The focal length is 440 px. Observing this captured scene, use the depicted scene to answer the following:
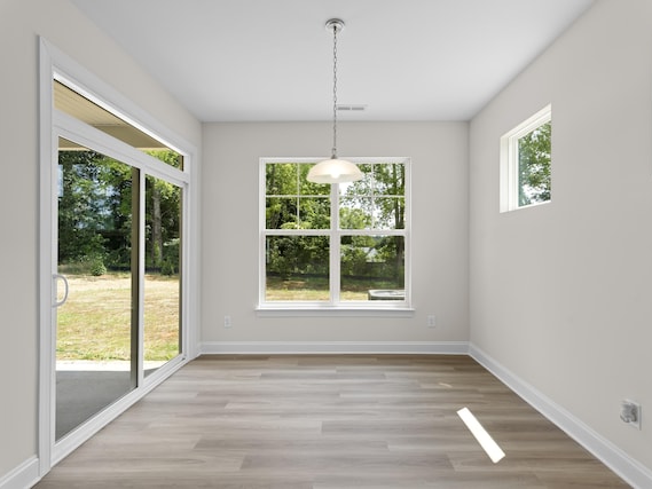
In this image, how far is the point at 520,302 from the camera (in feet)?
12.0

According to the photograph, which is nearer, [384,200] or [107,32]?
[107,32]

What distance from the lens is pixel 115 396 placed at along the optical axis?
3.26 metres

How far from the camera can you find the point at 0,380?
207 centimetres

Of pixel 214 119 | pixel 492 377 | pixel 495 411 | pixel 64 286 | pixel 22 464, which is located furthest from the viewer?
pixel 214 119

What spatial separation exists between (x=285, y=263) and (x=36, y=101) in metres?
3.20

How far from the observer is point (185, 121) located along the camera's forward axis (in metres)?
4.52

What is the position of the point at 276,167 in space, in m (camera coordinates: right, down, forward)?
(-0.58, -0.90, 5.20)

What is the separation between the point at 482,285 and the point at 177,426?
320 cm

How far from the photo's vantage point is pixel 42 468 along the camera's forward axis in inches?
92.5

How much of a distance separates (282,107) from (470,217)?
240 centimetres

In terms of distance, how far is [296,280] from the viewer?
17.0 feet

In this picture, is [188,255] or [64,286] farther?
[188,255]

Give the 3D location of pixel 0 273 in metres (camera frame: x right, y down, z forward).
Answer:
(-1.51, 0.13, 2.07)

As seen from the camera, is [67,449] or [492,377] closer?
[67,449]

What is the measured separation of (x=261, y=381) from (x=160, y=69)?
2784mm

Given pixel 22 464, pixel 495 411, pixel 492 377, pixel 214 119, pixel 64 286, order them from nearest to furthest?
pixel 22 464 < pixel 64 286 < pixel 495 411 < pixel 492 377 < pixel 214 119

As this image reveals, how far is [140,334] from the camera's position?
363 cm

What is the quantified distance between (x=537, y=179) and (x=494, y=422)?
1897mm

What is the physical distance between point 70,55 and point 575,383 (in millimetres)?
3685

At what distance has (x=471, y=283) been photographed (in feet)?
16.2

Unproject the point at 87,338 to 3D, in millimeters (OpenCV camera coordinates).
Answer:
(-1536, 606, 2873)

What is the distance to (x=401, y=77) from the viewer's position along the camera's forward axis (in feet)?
12.1
